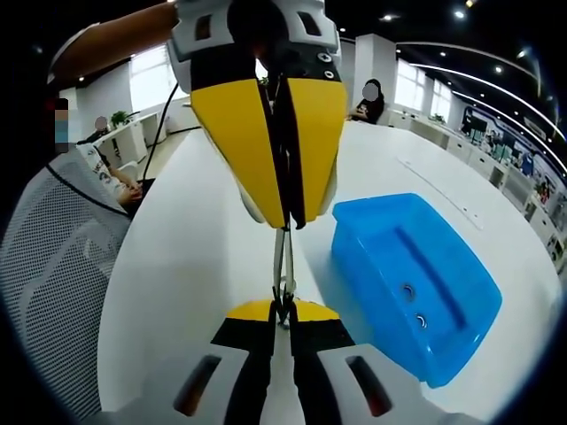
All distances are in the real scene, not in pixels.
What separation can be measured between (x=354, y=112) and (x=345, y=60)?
8.831 ft

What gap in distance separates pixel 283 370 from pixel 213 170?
0.332m

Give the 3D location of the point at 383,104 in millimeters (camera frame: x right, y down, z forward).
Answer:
(1176, -1355, 1731)

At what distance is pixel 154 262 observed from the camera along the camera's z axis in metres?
0.163

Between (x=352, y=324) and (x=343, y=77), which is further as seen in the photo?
(x=343, y=77)

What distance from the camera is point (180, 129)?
3.652 m

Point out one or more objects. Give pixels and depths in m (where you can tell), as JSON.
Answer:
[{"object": "blue container", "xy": [381, 240], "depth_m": 0.195}, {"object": "thin metal tweezers", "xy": [283, 257]}]

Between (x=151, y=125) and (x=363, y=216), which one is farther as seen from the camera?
(x=151, y=125)

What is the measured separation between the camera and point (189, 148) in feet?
1.476

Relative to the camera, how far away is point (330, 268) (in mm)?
170

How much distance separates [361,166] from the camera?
0.354 m

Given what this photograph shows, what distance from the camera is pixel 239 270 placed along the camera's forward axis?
16.7 centimetres

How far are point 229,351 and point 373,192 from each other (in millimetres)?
291

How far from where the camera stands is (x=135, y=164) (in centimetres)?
79.7

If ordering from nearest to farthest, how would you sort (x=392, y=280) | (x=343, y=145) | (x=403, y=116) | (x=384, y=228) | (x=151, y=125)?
(x=392, y=280) → (x=384, y=228) → (x=343, y=145) → (x=403, y=116) → (x=151, y=125)

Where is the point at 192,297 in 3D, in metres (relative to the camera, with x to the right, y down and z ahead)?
(-0.082, 0.071, 0.140)

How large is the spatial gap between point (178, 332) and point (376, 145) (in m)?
0.607

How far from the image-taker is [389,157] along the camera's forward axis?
0.423 metres
